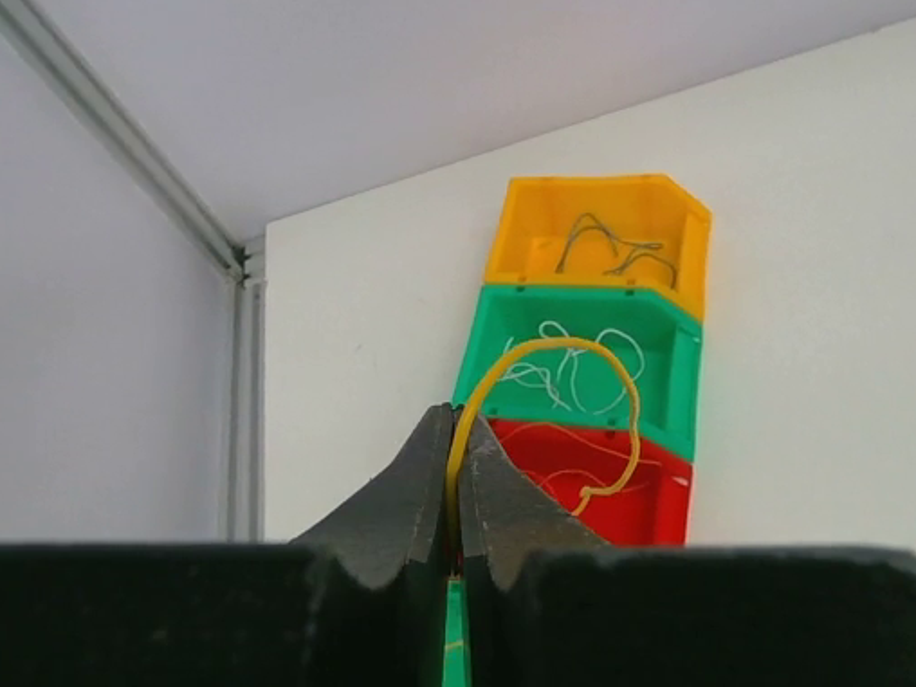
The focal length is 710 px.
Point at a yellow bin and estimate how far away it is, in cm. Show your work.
Pixel: (630, 229)
Edges: (502, 216), (706, 251)
Span in pixels = √((706 − 502)² + (251 − 216)²) = 207 px
Real span ≈ 18.4 cm
Distance from the camera = focal length × real span / span in pixels = 710 × 18.4 / 207 = 63.1 cm
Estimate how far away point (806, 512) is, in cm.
51.1
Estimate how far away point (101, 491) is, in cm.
54.0
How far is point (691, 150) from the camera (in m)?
0.721
